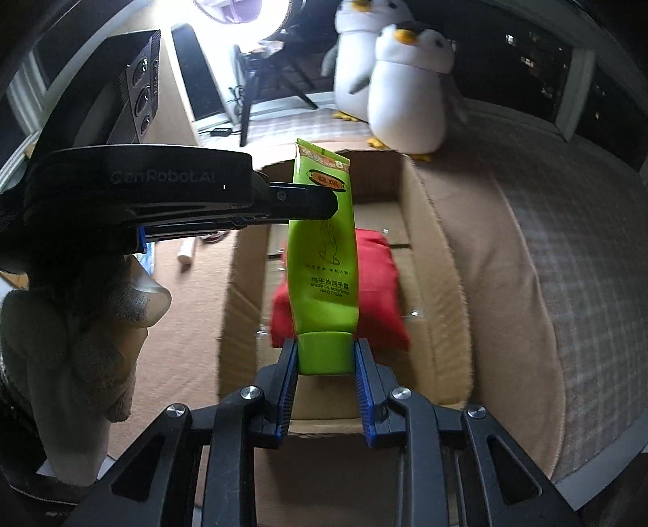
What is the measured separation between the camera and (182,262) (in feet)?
0.905

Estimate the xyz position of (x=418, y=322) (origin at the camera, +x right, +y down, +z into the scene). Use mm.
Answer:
(82, 37, 207)

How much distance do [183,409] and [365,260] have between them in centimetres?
16.7

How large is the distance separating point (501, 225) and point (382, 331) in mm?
218

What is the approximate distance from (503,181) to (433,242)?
232 mm

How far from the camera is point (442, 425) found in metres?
0.062

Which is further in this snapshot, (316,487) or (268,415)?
(316,487)

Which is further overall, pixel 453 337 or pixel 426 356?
pixel 426 356

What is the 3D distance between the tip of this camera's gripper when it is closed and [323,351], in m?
0.021

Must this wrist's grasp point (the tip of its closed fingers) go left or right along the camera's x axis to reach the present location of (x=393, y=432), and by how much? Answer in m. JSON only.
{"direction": "right", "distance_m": 0.019}

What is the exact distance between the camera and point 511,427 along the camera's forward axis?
147 mm

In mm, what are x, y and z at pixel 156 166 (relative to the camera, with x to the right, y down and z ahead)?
(-48, -33, 54)

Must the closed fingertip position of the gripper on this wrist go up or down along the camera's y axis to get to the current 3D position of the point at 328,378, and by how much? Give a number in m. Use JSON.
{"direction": "down", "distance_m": 0.045}

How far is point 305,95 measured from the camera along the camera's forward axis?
0.422 meters

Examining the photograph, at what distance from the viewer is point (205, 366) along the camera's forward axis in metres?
0.221

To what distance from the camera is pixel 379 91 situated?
0.839ft

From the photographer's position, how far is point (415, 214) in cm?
22.7

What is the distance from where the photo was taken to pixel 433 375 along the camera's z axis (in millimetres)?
182

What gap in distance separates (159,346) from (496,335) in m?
0.354

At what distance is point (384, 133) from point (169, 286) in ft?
1.165

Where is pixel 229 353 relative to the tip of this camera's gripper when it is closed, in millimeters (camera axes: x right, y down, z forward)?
(-71, 17, 40)

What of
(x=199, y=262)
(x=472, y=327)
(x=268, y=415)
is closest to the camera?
(x=268, y=415)

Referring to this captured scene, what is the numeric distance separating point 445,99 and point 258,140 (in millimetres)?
338

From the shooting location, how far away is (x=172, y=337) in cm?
23.9

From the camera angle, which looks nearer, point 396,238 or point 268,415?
point 268,415

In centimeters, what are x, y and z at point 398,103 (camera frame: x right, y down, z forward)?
(9.4, -22.5, 25.0)

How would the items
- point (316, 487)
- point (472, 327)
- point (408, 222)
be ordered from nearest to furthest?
point (316, 487) < point (472, 327) < point (408, 222)
